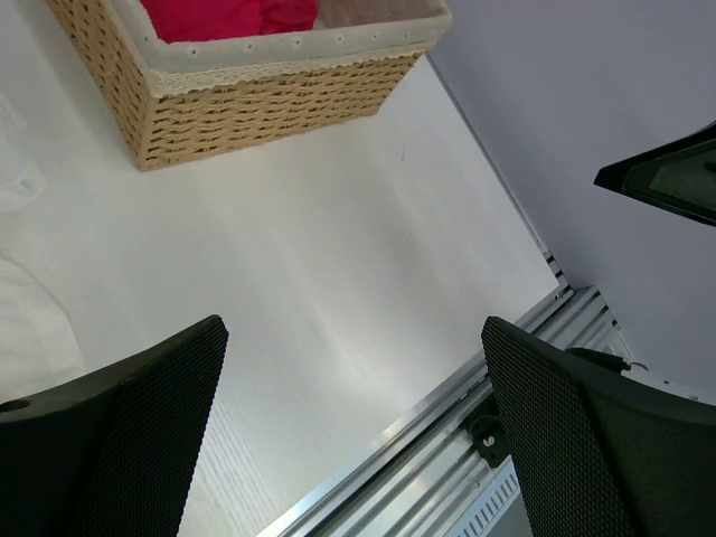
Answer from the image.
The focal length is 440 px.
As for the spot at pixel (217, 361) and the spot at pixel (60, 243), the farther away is the spot at pixel (60, 243).
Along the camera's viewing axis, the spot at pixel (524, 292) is 68.3 cm out.
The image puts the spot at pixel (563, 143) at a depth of 72.4 cm.
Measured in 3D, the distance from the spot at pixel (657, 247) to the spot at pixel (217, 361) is 75.0 cm.
